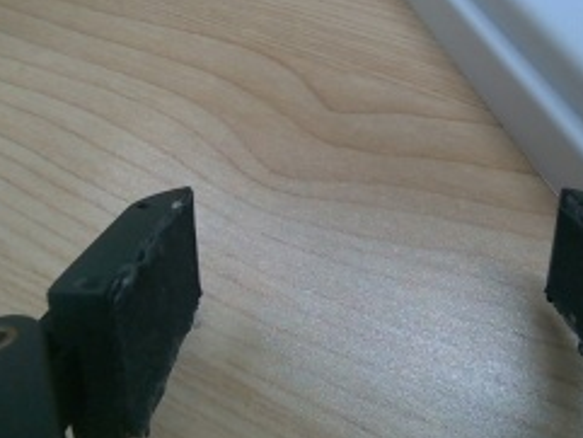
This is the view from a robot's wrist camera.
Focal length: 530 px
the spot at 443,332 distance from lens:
11.0 centimetres.
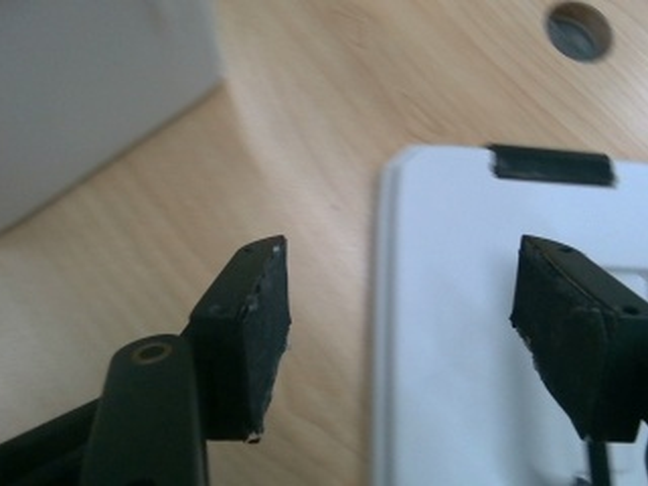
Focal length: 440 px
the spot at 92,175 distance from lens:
23.8 centimetres.
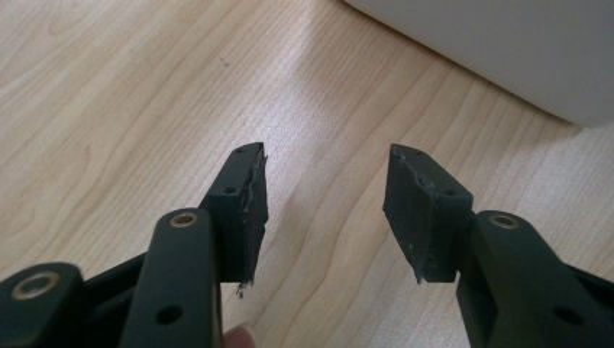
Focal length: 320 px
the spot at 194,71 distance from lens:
16.0 centimetres.
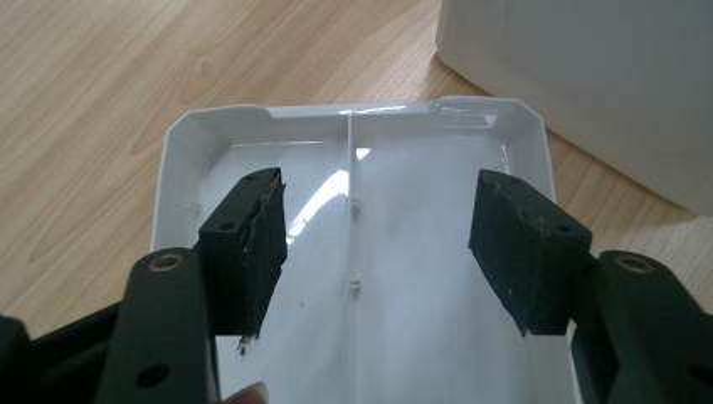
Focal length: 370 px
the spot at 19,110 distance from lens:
21.4 centimetres.
